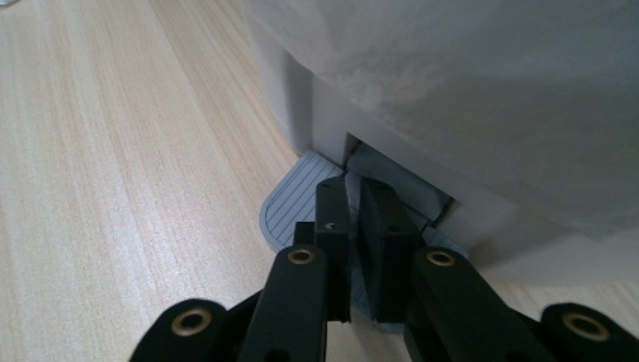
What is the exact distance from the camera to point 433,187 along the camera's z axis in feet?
0.29

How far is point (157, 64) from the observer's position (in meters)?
0.16

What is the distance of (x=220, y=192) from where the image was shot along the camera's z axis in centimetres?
12.9

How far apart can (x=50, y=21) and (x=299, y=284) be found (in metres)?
0.20

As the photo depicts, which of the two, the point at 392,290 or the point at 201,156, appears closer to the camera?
the point at 392,290

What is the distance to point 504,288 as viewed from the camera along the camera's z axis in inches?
4.51

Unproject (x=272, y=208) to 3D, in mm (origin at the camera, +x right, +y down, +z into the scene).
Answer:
(-14, 8, 96)

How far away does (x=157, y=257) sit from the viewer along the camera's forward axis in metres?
0.12

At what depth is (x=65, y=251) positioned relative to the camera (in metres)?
0.12

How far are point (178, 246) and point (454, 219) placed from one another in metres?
0.09

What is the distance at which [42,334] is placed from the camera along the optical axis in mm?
104

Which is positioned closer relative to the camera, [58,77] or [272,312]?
[272,312]

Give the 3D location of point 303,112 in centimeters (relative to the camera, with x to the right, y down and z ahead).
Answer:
(-0.5, -2.2, 10.4)

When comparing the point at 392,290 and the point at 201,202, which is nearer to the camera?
the point at 392,290

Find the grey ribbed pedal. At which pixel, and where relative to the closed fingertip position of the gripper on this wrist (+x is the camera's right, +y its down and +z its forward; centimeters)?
(294,204), offset (-1.6, 0.0, -1.6)

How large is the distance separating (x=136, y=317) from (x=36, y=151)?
3.31 inches

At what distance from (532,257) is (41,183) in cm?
17.5

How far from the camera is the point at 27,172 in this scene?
0.425ft
